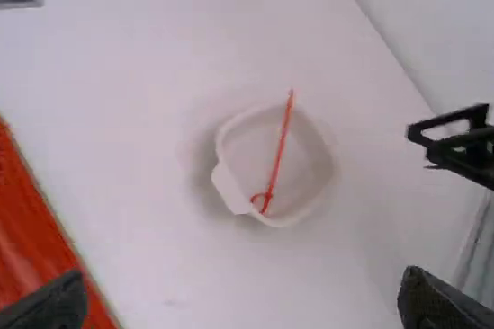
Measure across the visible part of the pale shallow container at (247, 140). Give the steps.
Actual size ≈ 15.0 cm
Edges: (241, 113), (301, 219)
Size in the image = √((301 − 241)² + (219 − 113)²) = 122 px
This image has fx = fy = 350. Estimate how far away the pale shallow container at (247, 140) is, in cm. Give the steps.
Depth = focal length × actual size ÷ size in the image = 350 × 15.0 ÷ 122 = 43.0 cm
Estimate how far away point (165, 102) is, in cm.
43.0
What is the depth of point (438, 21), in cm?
82.2
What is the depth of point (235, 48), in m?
0.549
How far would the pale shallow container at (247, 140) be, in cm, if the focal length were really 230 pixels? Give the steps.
Depth = focal length × actual size ÷ size in the image = 230 × 15.0 ÷ 122 = 28.3 cm
